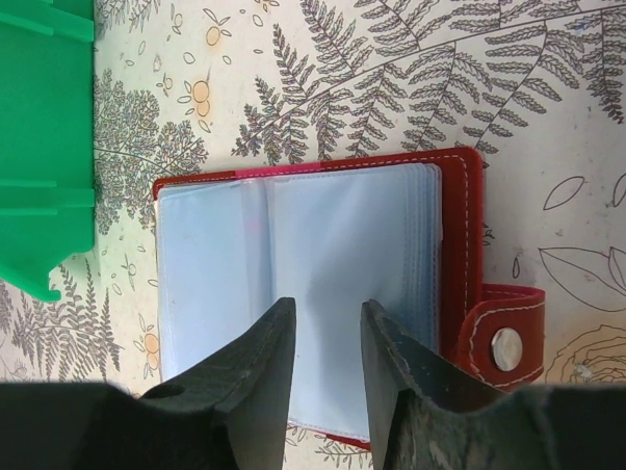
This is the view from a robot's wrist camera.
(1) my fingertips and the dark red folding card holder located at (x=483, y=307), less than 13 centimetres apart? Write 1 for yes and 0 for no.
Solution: 1
